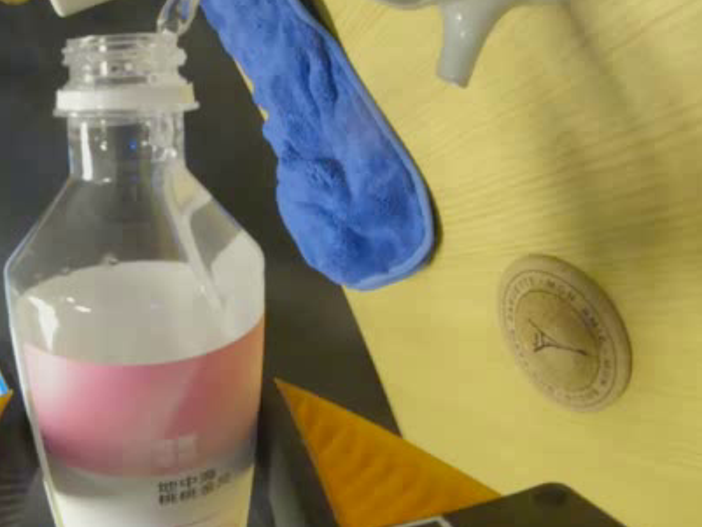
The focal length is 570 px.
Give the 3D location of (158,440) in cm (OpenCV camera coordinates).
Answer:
(-3.7, 4.5, 11.1)

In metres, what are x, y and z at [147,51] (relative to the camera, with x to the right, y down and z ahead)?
(-0.039, -0.049, 0.100)

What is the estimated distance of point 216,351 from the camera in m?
0.113

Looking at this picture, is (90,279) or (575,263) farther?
(575,263)

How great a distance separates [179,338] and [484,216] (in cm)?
22.0

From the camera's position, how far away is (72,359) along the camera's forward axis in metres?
0.102

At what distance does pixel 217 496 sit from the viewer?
0.425 feet

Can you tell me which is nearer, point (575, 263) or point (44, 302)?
point (44, 302)

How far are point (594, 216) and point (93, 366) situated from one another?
0.198 m

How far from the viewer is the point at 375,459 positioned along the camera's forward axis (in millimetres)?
119

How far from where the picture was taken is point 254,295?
0.123 m

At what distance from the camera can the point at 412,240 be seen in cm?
35.0

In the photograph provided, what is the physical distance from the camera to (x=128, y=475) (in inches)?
4.44

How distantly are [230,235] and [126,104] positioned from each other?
3.9 centimetres

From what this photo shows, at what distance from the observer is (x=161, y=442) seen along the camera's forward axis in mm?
112

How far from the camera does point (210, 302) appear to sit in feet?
0.365

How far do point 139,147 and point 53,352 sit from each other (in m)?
0.052

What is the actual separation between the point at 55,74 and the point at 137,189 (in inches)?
18.08

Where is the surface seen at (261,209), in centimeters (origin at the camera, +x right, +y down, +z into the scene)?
(-8.6, -5.9, 53.2)

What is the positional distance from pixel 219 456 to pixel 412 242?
0.243 metres

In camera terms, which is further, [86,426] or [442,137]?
[442,137]
